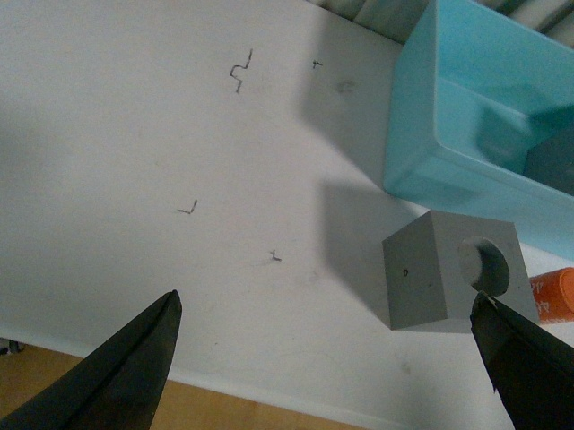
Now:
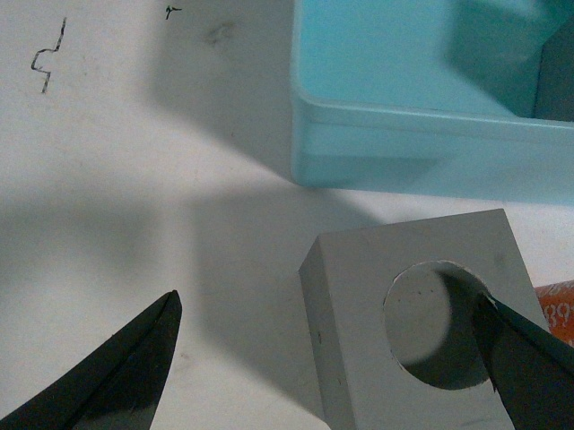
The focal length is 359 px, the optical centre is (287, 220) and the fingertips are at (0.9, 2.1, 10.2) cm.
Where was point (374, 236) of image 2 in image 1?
[455, 218]
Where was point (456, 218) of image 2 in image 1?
[492, 221]
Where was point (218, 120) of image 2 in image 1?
[341, 140]
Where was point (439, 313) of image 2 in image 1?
[477, 266]
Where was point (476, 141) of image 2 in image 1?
[503, 187]
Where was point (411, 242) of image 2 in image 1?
[471, 225]
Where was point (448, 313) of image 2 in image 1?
[480, 268]
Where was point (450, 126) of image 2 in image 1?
[497, 175]
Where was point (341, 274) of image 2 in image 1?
[439, 231]
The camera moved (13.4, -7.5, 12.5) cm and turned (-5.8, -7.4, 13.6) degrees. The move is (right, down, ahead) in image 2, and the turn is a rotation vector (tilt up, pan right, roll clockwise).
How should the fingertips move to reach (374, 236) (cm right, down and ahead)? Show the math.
Same point in image 1: (455, 218)
Lens distortion: small
Corrected for the turn = (455, 218) rotated by (5.8, 7.4, -13.6) degrees = (507, 132)
Shift in x = 507 - 374 = 133 px
Pixels from centre = 507 - 287 = 220 px
Depth = (focal length * move right - pixels from centre * move ahead) / shift = (359 * 13.4 - 220 * 12.5) / 133 = (4810.6 - 2750) / 133 = 2060.6 / 133 = 15.5 cm
Right of the camera = (x - centre x) * depth / focal length = (374 - 287) * 15.5 / 359 = 3.8 cm
Down from the camera = (y - centre y) * depth / focal length = (236 - 220) * 15.5 / 359 = 0.7 cm
From the fingertips = (right, down, depth) - fingertips = (3.8, 0.7, 15.5) - (0.9, 2.1, 10.2) = (2.9, -1.4, 5.3) cm
Is that point where the fingertips would close? no
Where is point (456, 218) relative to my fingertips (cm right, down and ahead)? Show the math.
Same point in image 1: (492, 221)
Lens distortion: small
Corrected for the turn = (492, 221) rotated by (5.8, 7.4, -13.6) degrees = (551, 124)
Shift in x = 551 - 456 = 95 px
Pixels from centre = 551 - 287 = 264 px
Depth = (focal length * move right - pixels from centre * move ahead) / shift = (359 * 13.4 - 264 * 12.5) / 95 = (4810.6 - 3300) / 95 = 1510.6 / 95 = 15.9 cm
Right of the camera = (x - centre x) * depth / focal length = (456 - 287) * 15.9 / 359 = 7.5 cm
Down from the camera = (y - centre y) * depth / focal length = (218 - 220) * 15.9 / 359 = -0.1 cm
From the fingertips = (right, down, depth) - fingertips = (7.5, -0.1, 15.9) - (0.9, 2.1, 10.2) = (6.6, -2.2, 5.7) cm
Is that point where the fingertips would close? no
